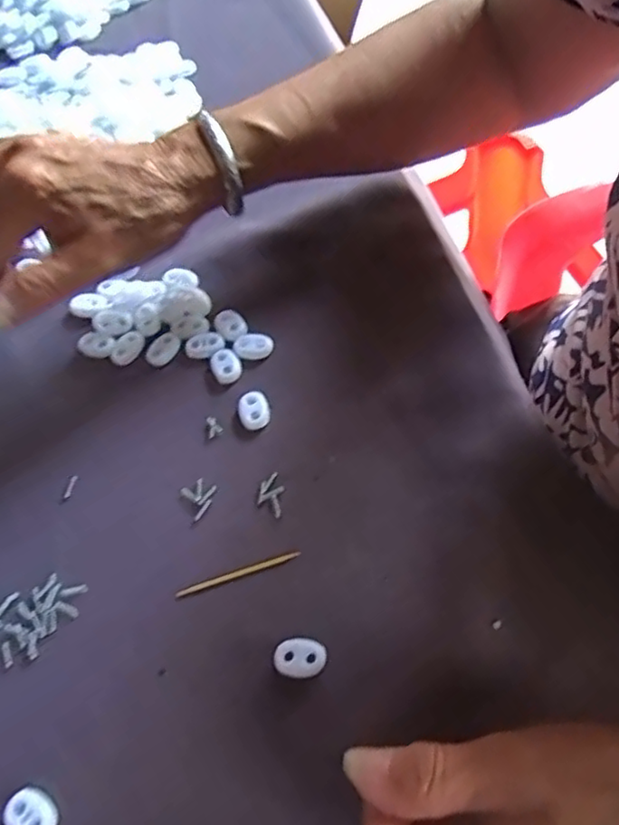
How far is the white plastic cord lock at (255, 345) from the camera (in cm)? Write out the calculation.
Opposite edges: (232, 346), (274, 346)
Real span ≈ 2.5 cm
Span in the image = 274 − 232 = 42 px
Focal length ≈ 640 px
Depth = focal length × real span ÷ span in the image = 640 × 2.5 ÷ 42 = 38.1 cm
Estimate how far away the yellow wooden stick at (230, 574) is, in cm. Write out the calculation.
Opposite edges: (175, 595), (300, 553)
Real span ≈ 6.4 cm
Span in the image = √((300 − 175)² + (595 − 553)²) = 132 px
Depth = focal length × real span ÷ span in the image = 640 × 6.4 ÷ 132 = 31.0 cm
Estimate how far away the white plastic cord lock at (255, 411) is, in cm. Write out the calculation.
Opposite edges: (253, 390), (253, 432)
Real span ≈ 2.3 cm
Span in the image = 432 − 390 = 42 px
Depth = focal length × real span ÷ span in the image = 640 × 2.3 ÷ 42 = 35.0 cm
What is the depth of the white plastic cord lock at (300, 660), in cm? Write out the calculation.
Opposite edges: (272, 658), (327, 658)
Real span ≈ 2.4 cm
Span in the image = 327 − 272 = 55 px
Depth = focal length × real span ÷ span in the image = 640 × 2.4 ÷ 55 = 27.9 cm
